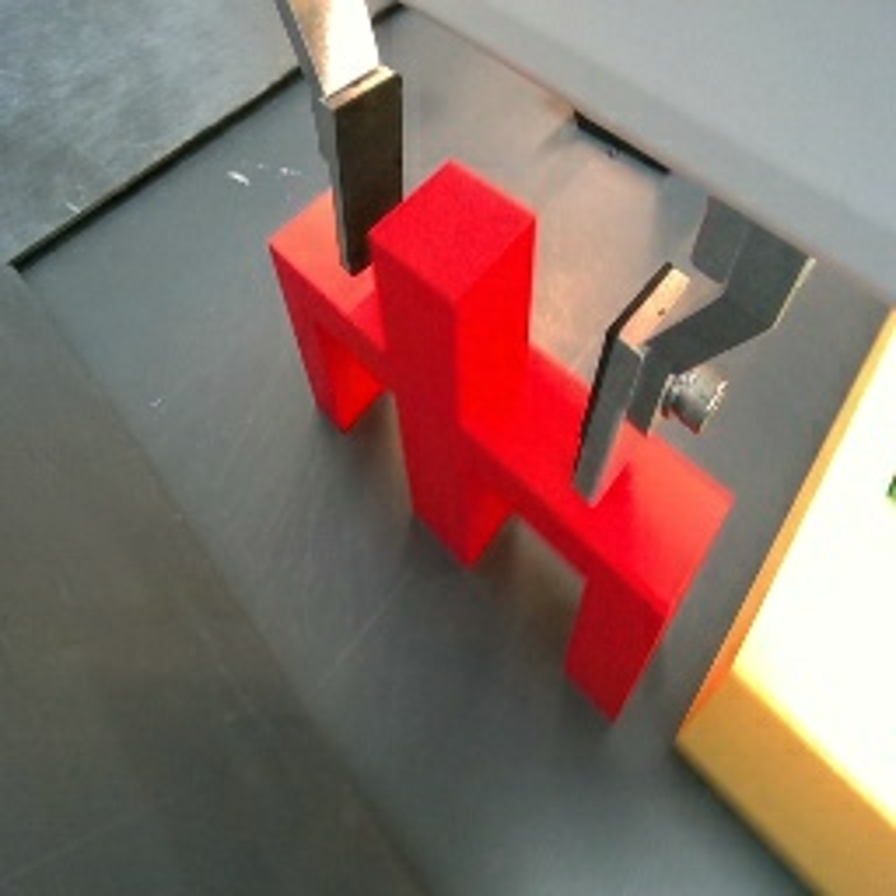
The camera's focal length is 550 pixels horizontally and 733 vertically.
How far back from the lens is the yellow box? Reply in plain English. From the lens, the yellow box is about 12.2 centimetres away.
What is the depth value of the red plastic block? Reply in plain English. The depth of the red plastic block is 13.2 centimetres.
